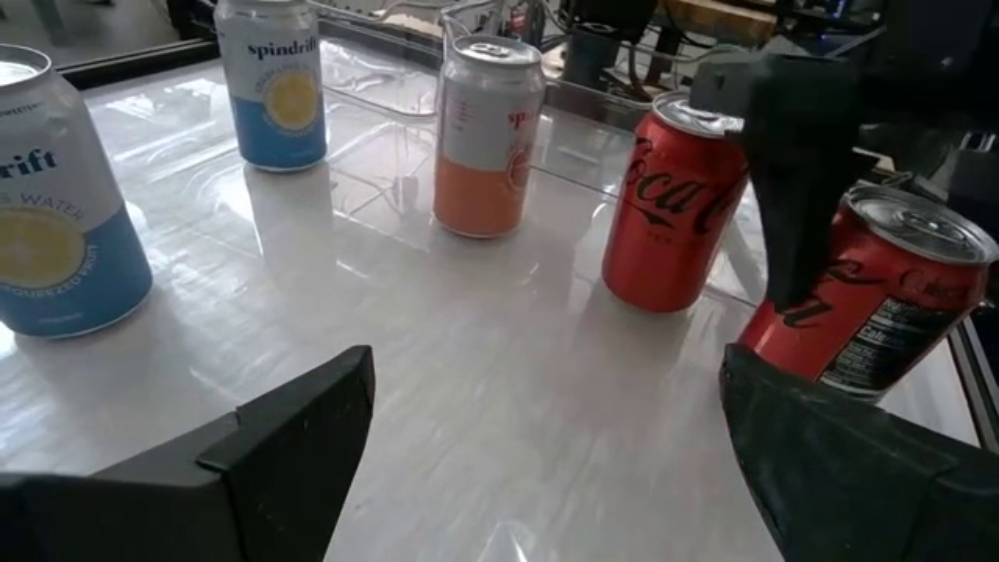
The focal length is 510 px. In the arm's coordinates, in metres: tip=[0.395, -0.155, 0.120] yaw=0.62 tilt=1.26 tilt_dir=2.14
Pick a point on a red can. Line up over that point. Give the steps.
Red can: at (671, 203)
Spot straight below the gripper: below the image
Gap right in the image: about 0.087 m
Gap up in the image: about 0.165 m
Image right, in the arm's axes = (cos(yaw), sin(yaw)) = (cos(0.62), sin(0.62)) = (0.814, 0.581)
Image up, in the arm's axes = (-sin(yaw), cos(yaw)) = (-0.581, 0.814)
Move = gap right * image right + gap up * image up = 0.087 * (0.814, 0.581) + 0.165 * (-0.581, 0.814) = (-0.025, 0.185) m
Goal = tip + move = (0.395, -0.155) + (-0.025, 0.185) = (0.370, 0.030) m
Distance to move = sqrt((-0.025)^2 + 0.185^2) = 0.187 m
Lined up before the move (within 0.02 m)? 0.187 >= 0.02, so no
